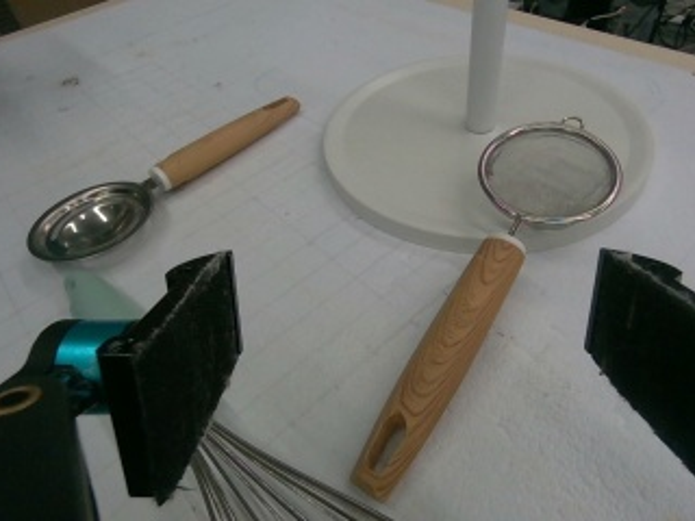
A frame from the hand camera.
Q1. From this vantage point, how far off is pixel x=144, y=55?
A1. 481mm.

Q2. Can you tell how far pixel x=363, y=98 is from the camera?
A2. 348mm.

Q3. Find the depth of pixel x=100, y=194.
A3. 305mm.

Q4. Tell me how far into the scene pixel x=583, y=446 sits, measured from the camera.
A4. 177mm.

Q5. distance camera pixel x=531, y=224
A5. 227mm.

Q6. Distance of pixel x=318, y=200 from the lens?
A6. 293mm.

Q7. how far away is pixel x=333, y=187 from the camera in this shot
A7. 300mm.

